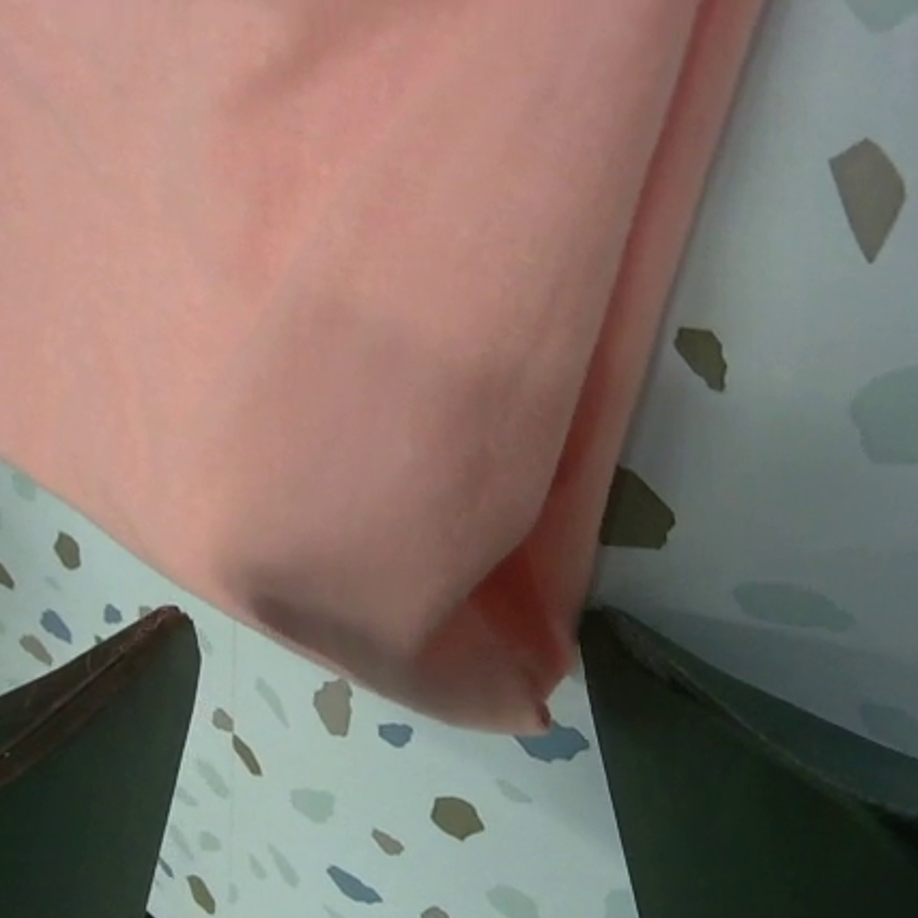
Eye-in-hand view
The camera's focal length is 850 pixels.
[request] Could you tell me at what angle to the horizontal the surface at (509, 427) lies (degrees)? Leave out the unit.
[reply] 23
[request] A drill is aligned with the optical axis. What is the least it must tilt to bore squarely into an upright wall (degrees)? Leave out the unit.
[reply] 50
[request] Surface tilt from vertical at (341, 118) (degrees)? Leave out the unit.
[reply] 78
